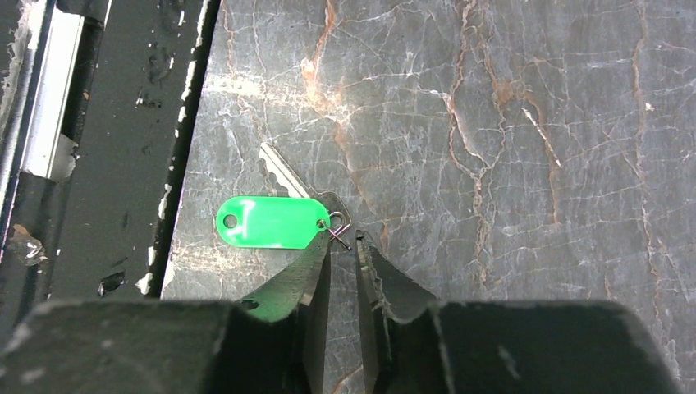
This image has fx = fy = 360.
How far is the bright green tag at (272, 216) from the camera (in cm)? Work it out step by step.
Actual size: about 2.1 cm
Edges: (272, 247), (273, 197)
Apparent size = sqrt((273 - 272)^2 + (247 - 197)^2) = 50 px
Distance = focal length * actual size / apparent size = 360 * 2.1 / 50 = 15.1 cm
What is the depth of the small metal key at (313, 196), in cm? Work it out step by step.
Actual size: about 5.3 cm
Edges: (260, 147), (348, 228)
Apparent size = sqrt((348 - 260)^2 + (228 - 147)^2) = 120 px
Distance = focal length * actual size / apparent size = 360 * 5.3 / 120 = 15.9 cm
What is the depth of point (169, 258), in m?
0.152
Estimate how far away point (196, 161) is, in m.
0.153
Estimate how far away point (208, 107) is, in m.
0.154
